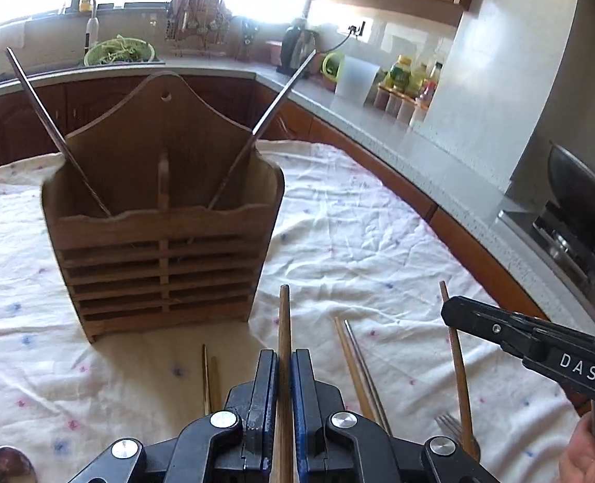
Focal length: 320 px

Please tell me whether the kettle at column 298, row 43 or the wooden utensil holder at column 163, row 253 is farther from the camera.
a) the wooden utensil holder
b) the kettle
b
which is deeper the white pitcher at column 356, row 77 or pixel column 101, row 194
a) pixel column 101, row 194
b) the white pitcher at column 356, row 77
b
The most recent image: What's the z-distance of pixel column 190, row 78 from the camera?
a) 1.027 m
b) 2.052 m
a
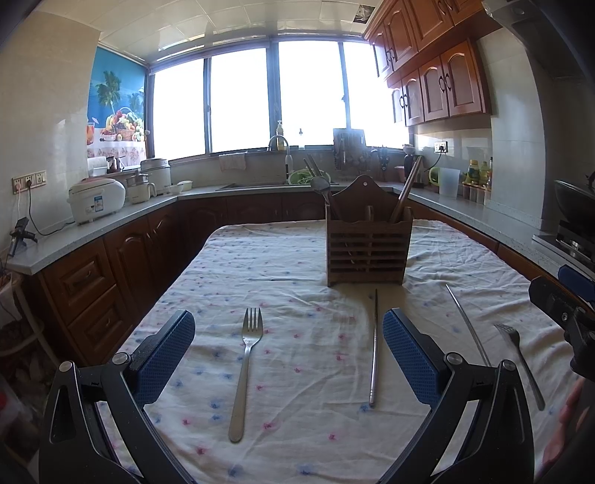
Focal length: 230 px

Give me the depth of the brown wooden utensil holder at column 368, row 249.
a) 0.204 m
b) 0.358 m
b
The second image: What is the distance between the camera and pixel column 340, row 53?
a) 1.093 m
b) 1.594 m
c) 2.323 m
b
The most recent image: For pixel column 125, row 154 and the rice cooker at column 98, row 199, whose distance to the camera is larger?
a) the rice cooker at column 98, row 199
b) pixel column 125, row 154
b
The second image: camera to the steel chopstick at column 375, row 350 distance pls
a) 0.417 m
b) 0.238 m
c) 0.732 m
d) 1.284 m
b
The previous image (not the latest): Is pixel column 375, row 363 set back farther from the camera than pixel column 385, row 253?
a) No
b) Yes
a
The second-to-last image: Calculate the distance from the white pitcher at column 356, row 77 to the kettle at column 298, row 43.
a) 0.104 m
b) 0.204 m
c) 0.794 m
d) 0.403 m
d
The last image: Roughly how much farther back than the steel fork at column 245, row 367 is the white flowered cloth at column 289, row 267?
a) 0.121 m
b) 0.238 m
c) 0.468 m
b
